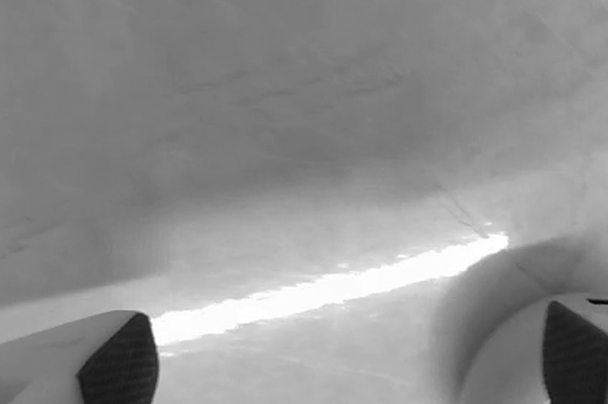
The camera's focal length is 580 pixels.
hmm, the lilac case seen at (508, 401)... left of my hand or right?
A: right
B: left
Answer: A
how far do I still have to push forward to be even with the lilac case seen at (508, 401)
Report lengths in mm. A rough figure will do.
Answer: 9 mm
